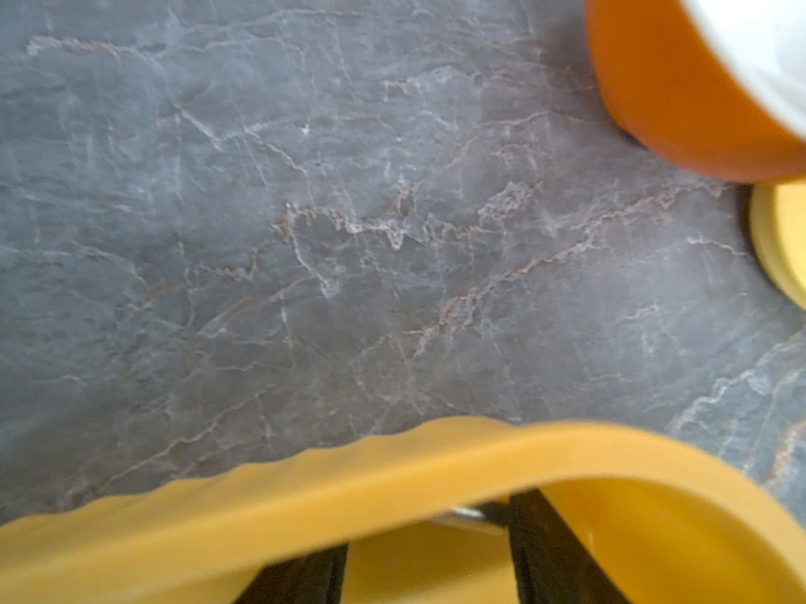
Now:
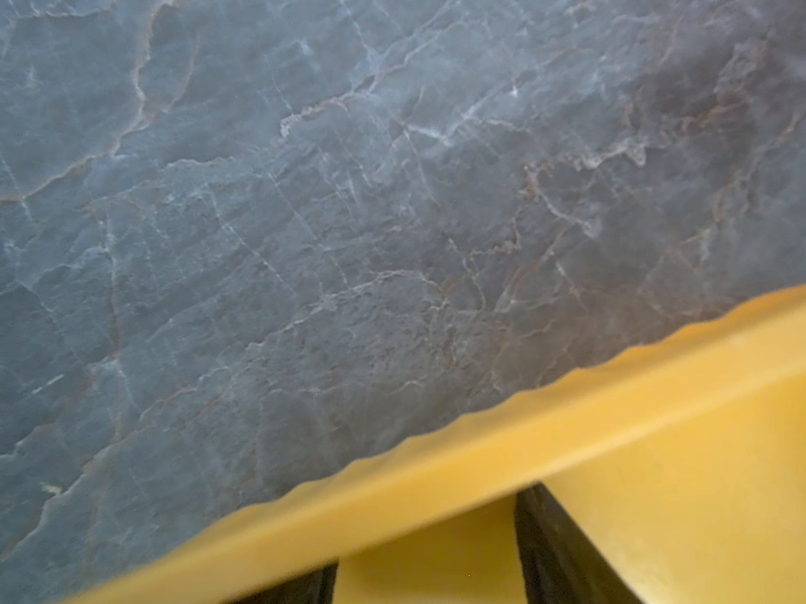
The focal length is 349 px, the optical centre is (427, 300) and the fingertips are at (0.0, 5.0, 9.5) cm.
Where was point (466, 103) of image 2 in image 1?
[253, 118]
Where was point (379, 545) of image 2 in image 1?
out of view
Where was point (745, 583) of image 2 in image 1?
out of view
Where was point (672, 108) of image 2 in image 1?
[440, 210]
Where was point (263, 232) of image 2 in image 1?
out of view
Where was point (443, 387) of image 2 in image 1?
[108, 393]
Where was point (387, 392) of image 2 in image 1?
[36, 379]
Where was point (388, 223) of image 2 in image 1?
[116, 199]
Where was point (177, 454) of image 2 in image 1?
out of view
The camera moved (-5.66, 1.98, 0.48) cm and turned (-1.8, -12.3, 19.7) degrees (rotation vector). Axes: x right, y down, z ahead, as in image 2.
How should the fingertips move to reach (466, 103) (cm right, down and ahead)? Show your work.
Same point in image 1: (253, 118)
Lens distortion: small
With the camera's turn undone = (253, 118) rotated by (1.8, 12.3, -19.7) degrees = (289, 174)
Shift in x = 289 − 466 = -177 px
Pixels from centre = 289 − 427 = -138 px
Depth = (focal length × move right − pixels from centre × move ahead) / shift = (349 × (-5.66) − (-138) × 0.48) / (-177) = (-1975.34 − (-66.24)) / (-177) = -1909.1 / (-177) = 10.8 cm
Right of the camera ≈ 1.2 cm
Down from the camera ≈ -5.7 cm
Offset = (right, down, depth) − fingertips = (1.2, -5.7, 10.8) − (0.0, 5.0, 9.5) = (1.2, -10.7, 1.3) cm
Between the fingers? no
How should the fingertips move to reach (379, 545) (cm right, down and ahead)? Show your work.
Same point in image 1: out of view, so can't triangulate
Depth ≈ 9.4 cm
Right of the camera ≈ -1.3 cm
Down from the camera ≈ 6.2 cm
Offset = (right, down, depth) − fingertips = (-1.3, 6.2, 9.4) − (0.0, 5.0, 9.5) = (-1.3, 1.2, -0.1) cm
Between the fingers? yes
